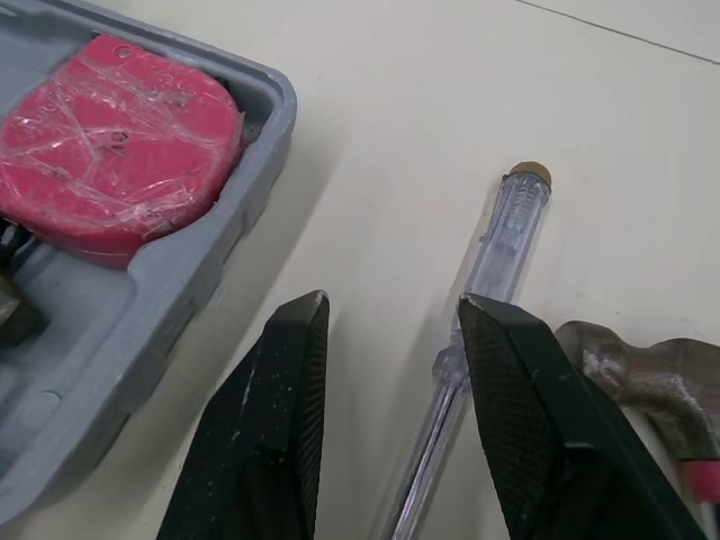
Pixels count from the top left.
Check which of point (331, 186) and point (695, 344) is farther from the camera.
Point (331, 186)

Point (224, 194) is less than 30 centimetres from camera, true?
Yes

Which of the two, point (164, 281) or point (330, 285), is further from the camera?
Point (330, 285)

Point (17, 402) is how far from the camera in centimetres? Round it. Don't use digits.
Nine centimetres

i need the depth for point (611, 353)
Give it in centimetres. Round it. Don't use digits.
Eleven centimetres

